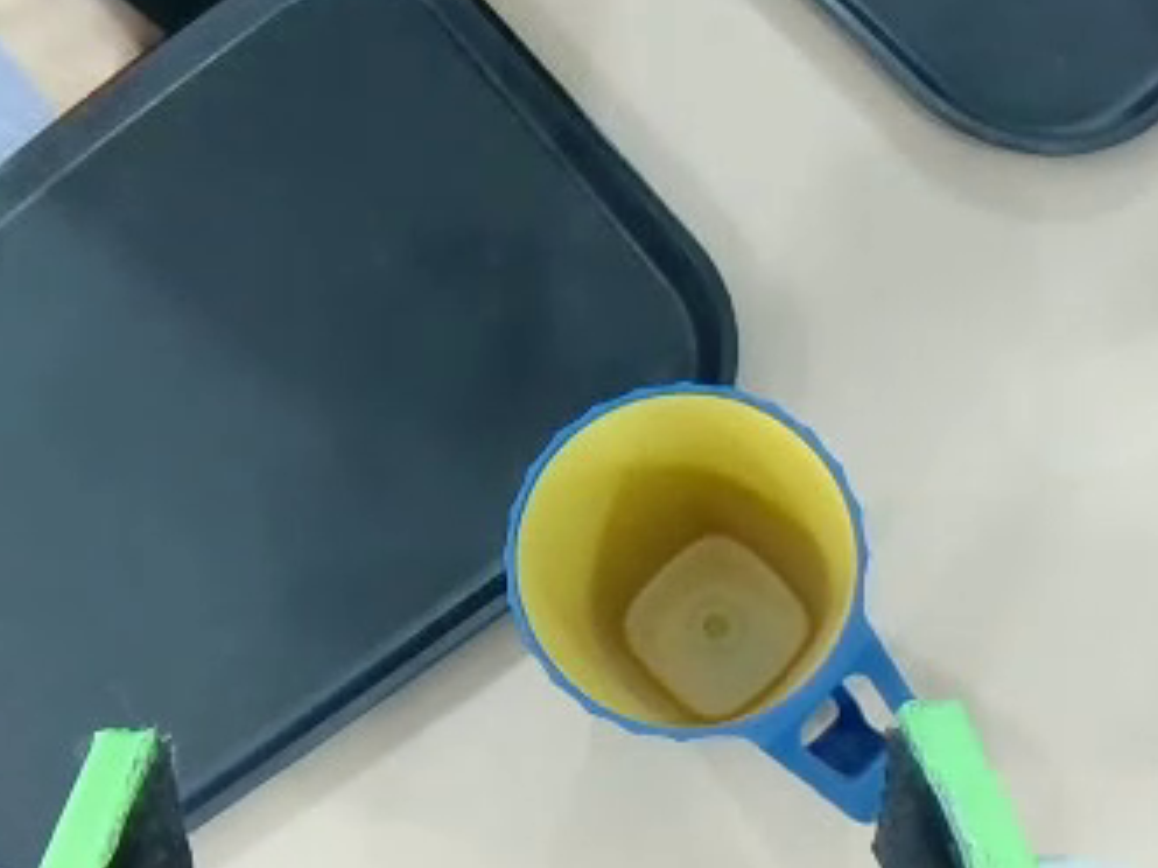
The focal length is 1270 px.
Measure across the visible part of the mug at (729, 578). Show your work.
Physical span: about 8.5 cm
Edge pixels: (519, 494), (876, 637)
Span in the image = sqrt((876 - 519)^2 + (637 - 494)^2) = 385 px
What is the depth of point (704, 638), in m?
0.371
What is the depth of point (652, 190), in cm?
40.9
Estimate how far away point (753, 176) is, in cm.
42.2
